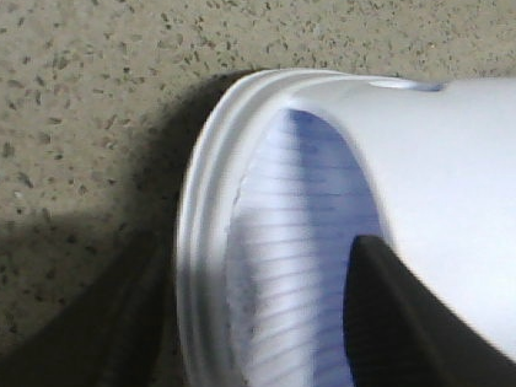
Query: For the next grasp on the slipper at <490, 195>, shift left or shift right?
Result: right
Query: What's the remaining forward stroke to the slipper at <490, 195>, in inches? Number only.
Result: 1.6
